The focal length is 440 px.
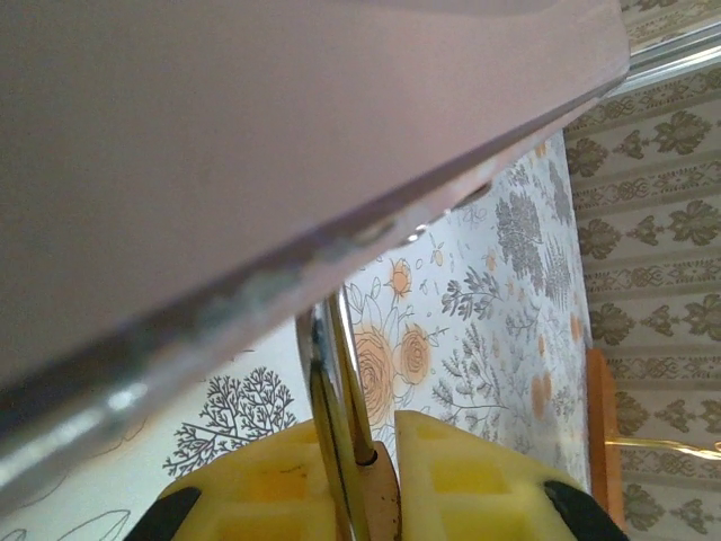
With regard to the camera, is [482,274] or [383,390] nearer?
[383,390]

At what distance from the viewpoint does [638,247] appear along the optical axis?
69.1 cm

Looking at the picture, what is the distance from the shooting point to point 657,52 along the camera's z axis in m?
0.662

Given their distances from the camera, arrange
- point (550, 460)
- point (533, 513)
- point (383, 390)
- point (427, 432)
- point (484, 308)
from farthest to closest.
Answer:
point (550, 460), point (484, 308), point (383, 390), point (427, 432), point (533, 513)

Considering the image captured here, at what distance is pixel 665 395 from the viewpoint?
661 millimetres

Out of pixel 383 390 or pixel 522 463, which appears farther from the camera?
pixel 383 390

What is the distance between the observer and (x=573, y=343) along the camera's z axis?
55.1 centimetres

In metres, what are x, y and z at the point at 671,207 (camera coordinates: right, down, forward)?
(0.474, -0.097, 0.669)

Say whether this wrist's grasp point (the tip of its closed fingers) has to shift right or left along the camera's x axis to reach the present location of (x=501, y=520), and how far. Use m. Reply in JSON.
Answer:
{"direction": "right", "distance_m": 0.017}

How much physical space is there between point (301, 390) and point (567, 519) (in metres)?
0.107

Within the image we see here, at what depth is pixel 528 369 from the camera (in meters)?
0.375

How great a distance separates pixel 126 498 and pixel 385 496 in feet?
0.221

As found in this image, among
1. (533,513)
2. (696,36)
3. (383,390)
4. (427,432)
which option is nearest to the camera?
(533,513)

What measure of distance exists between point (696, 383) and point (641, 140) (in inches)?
15.06

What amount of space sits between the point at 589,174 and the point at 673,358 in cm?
32.0

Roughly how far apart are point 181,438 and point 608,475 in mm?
582

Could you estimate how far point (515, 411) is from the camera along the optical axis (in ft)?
1.087

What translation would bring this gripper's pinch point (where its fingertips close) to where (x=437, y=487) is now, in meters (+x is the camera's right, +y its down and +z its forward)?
(0.009, -0.002, -0.027)

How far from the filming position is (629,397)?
68.7cm

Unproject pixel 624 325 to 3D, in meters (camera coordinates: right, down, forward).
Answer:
(0.417, 0.086, 0.697)

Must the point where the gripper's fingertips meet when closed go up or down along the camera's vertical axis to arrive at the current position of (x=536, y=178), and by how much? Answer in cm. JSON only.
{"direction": "up", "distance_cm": 14.1}

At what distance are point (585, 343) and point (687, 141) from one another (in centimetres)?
35.2

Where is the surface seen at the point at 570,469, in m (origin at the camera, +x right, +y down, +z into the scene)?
(0.213, 0.205, 0.450)

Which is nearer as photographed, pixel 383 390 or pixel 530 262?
pixel 383 390

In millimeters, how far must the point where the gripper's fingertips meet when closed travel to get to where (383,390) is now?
99

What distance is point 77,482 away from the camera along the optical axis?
92 millimetres

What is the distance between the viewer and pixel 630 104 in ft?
2.322
